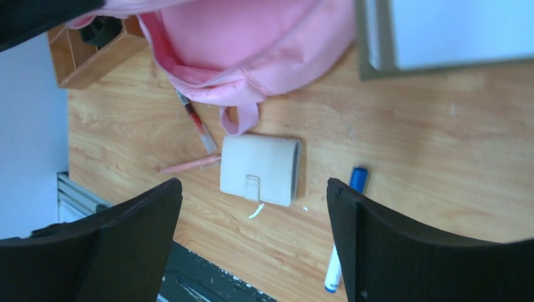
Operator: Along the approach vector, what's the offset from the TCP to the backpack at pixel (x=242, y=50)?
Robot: 7.0 in
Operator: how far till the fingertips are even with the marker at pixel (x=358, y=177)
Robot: 2.8 in
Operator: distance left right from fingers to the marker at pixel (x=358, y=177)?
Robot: right 3.9 in
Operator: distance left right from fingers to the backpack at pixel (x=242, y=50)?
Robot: left 0.7 in
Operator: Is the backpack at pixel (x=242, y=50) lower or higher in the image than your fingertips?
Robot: higher
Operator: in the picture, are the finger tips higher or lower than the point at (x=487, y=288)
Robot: higher
